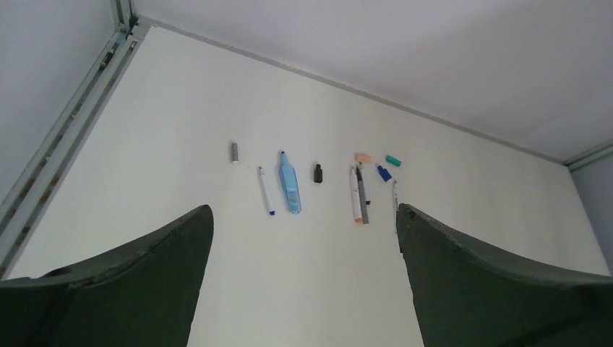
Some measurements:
Where in the image do you see any pen caps, and how far from the camera (in centimeters)? Answer: (392, 160), 63.8 centimeters
Can you see the pens? Answer: yes
camera to the spot at pixel (518, 58) distance pls
Report lengths in centimeters. Leave out the unit. Answer: 61.3
